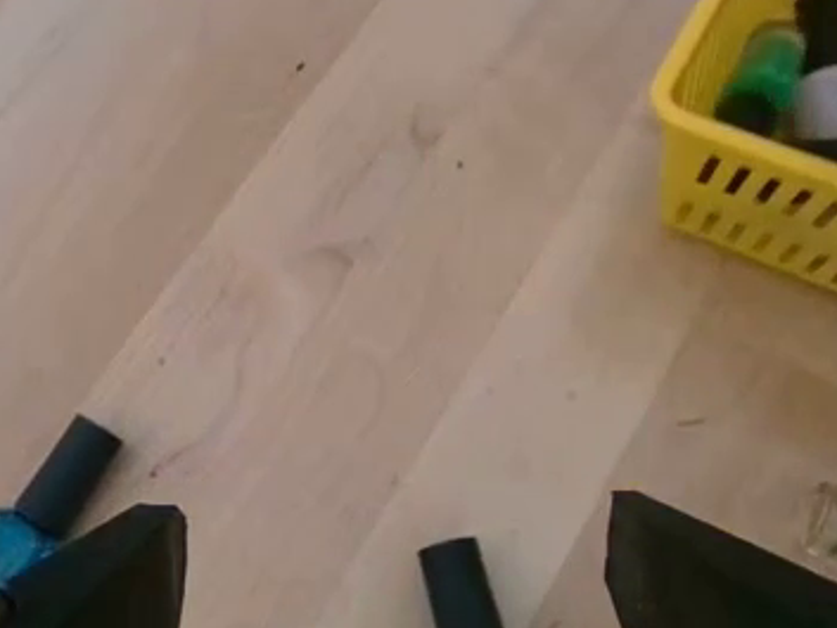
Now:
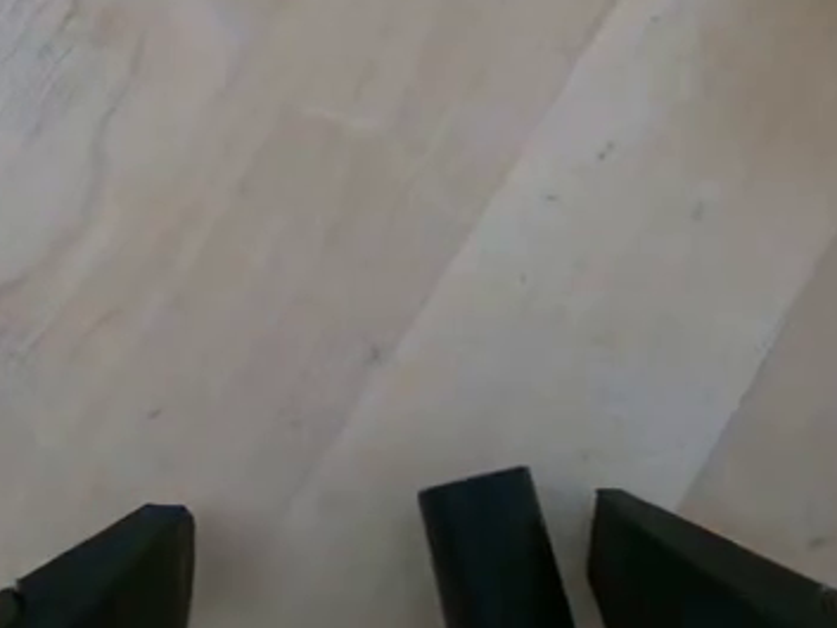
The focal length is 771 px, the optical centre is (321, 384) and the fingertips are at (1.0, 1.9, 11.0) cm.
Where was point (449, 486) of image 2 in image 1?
[433, 547]
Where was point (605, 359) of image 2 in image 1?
[522, 480]
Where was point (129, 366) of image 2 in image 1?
[258, 489]
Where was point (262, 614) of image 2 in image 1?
out of view
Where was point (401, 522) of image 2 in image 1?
[410, 573]
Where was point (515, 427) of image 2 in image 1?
[471, 518]
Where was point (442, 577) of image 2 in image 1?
[431, 600]
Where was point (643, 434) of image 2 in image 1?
[543, 521]
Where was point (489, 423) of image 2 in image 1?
[457, 516]
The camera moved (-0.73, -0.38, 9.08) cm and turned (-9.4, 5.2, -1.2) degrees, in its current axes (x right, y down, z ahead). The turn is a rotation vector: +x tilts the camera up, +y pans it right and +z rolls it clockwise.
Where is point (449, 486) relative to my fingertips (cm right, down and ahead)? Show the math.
Same point in image 1: (433, 547)
Lens distortion: small
Without the rotation = (433, 547) rotated by (9.4, -5.2, 1.2) degrees = (359, 419)
Shift in x = 359 − 449 = -90 px
Pixels from centre = 359 − 321 = 38 px
Depth = (focal length × move right − pixels from centre × move ahead) / shift = (771 × (-0.73) − 38 × 9.08) / (-90) = (-562.83 − 345.04) / (-90) = -907.87 / (-90) = 10.1 cm
Right of the camera = (x − centre x) × depth / focal length = (449 − 321) × 10.1 / 771 = 1.7 cm
Down from the camera = (y − centre y) × depth / focal length = (486 − 384) × 10.1 / 771 = 1.3 cm
From the fingertips = (right, down, depth) − fingertips = (1.7, 1.3, 10.1) − (1.0, 1.9, 11.0) = (0.7, -0.6, -0.9) cm
If I closed now, would that point be between the fingertips? yes
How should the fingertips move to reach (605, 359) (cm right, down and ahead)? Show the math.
Same point in image 1: (522, 480)
Lens distortion: small
Without the rotation = (522, 480) rotated by (9.4, -5.2, 1.2) degrees = (447, 356)
Shift in x = 447 − 605 = -158 px
Pixels from centre = 447 − 321 = 126 px
Depth = (focal length × move right − pixels from centre × move ahead) / shift = (771 × (-0.73) − 126 × 9.08) / (-158) = (-562.83 − 1144.08) / (-158) = -1706.91 / (-158) = 10.8 cm
Right of the camera = (x − centre x) × depth / focal length = (605 − 321) × 10.8 / 771 = 4.0 cm
Down from the camera = (y − centre y) × depth / focal length = (359 − 384) × 10.8 / 771 = -0.4 cm
From the fingertips = (right, down, depth) − fingertips = (4.0, -0.4, 10.8) − (1.0, 1.9, 11.0) = (3.0, -2.3, -0.2) cm
If I closed now, would that point be between the fingertips? no
